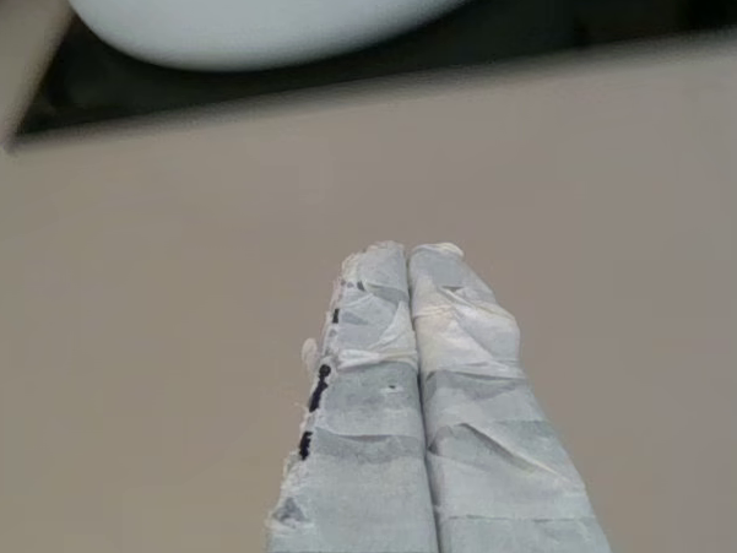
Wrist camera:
Give the depth of the point at (34,314) relative to the camera.
1. 364 millimeters
2. 189 millimeters
1.
Looking at this photo, what's the depth of the point at (133,27)?
1. 298 millimeters
2. 432 millimeters
2.
Is the point at (720,125) or the point at (530,22) the nearer one?
1. the point at (530,22)
2. the point at (720,125)
2.
I'd like the distance from the camera to the point at (308,245).
1. 193 millimeters
2. 353 millimeters
2.
Using depth, how far is the point at (274,445) from the point at (222,366)?
1. 24 millimeters
2. 46 millimeters
2.
